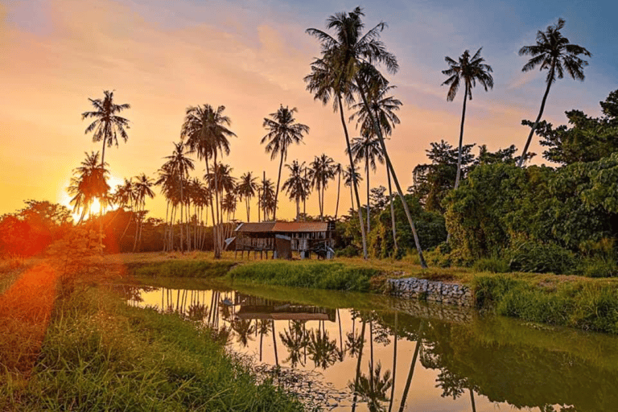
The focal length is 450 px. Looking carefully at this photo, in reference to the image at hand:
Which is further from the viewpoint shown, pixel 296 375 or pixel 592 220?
pixel 592 220

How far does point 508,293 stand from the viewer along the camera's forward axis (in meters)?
15.9

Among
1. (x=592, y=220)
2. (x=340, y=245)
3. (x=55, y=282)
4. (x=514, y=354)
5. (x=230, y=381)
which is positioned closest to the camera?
(x=230, y=381)

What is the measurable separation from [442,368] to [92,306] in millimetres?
7192

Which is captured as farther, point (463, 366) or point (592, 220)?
point (592, 220)

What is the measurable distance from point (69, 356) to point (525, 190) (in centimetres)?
2195

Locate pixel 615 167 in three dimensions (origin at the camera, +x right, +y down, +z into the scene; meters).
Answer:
(11.71, -1.46, 17.06)

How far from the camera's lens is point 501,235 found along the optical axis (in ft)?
76.3

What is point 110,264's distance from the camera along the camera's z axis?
92.7ft

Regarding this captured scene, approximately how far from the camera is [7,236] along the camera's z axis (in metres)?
29.1

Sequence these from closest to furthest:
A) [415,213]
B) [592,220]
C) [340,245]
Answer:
1. [592,220]
2. [415,213]
3. [340,245]

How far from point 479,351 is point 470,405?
156 inches

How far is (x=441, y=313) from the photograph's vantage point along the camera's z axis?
54.6ft

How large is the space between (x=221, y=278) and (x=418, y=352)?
857 inches

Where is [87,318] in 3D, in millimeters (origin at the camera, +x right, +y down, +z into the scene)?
(-3512, 1778, 7070)

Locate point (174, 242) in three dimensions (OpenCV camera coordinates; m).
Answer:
(-21.86, 5.94, 72.38)

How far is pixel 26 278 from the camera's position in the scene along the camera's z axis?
893cm

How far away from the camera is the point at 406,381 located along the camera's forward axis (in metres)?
8.76

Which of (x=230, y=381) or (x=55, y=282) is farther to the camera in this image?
(x=55, y=282)

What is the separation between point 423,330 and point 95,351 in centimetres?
1025

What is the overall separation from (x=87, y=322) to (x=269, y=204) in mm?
62970

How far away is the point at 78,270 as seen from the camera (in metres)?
8.96

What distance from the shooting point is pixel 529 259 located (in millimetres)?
19234
